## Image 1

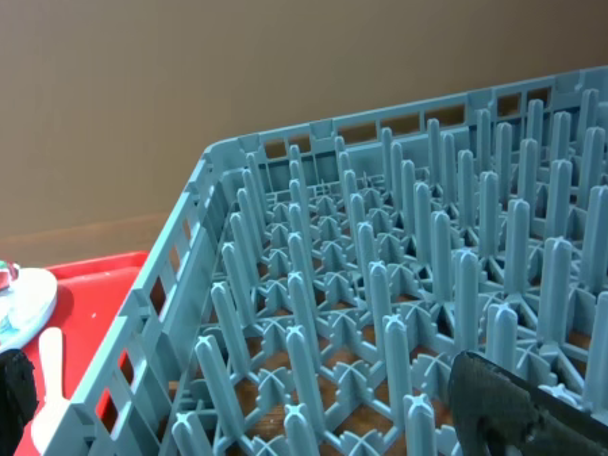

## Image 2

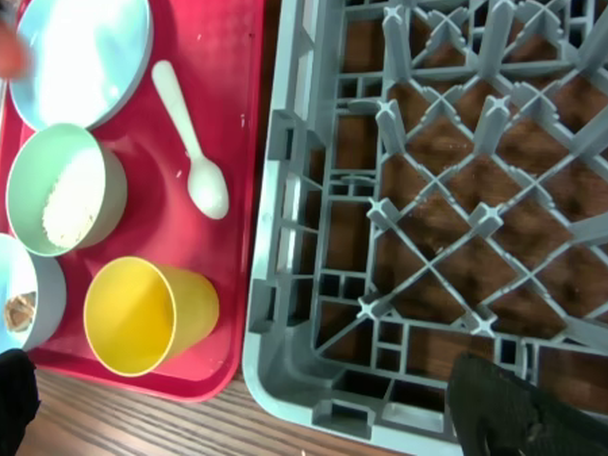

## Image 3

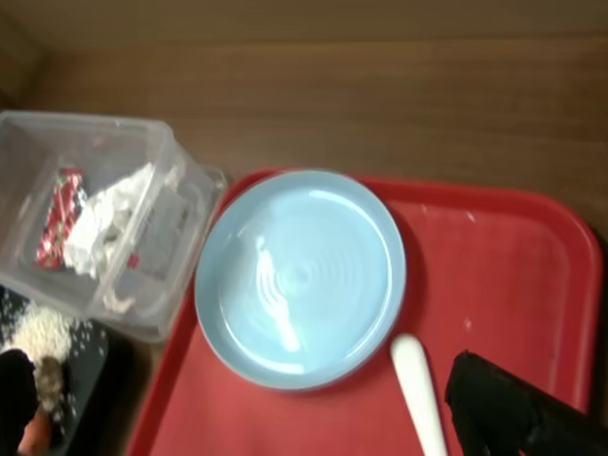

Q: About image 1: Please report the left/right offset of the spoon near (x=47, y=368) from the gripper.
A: left: 17.6 cm
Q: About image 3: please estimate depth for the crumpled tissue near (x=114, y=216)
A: 46.9 cm
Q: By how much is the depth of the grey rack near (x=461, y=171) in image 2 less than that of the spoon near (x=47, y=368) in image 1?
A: 10.4 cm
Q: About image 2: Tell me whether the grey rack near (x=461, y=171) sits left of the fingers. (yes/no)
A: no
